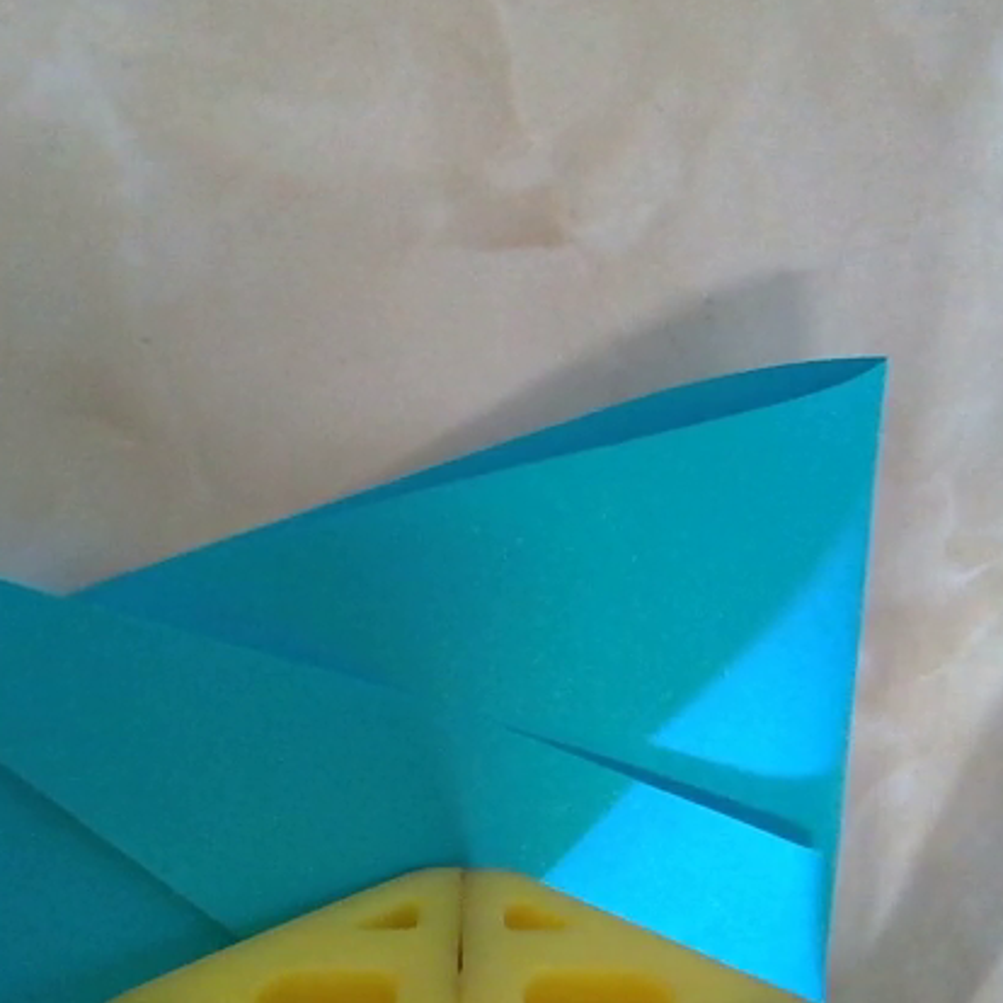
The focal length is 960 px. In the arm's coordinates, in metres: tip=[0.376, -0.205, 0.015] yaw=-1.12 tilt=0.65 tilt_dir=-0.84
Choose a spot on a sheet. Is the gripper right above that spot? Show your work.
Sheet: at (493, 635)
Where the gripper would land: (452, 912)
Error right in the image ≈ 0.004 m
Error up in the image ≈ 0.029 m
Image right, in the arm's axes = (cos(yaw), sin(yaw)) = (cos(-1.12), sin(-1.12)) = (0.436, -0.900)
Image up, in the arm's axes = (-sin(yaw), cos(yaw)) = (0.900, 0.436)
Move = error right × image right + error up × image up = 0.004 × (0.436, -0.900) + 0.029 × (0.900, 0.436) = (0.028, 0.009) m
Target = tip + move = (0.376, -0.205) + (0.028, 0.009) = (0.404, -0.196) m
Length of the move = √(0.028² + 0.009²) = 0.029 m
Lined up (within 0.02 m)? 0.029 ≥ 0.02, so no
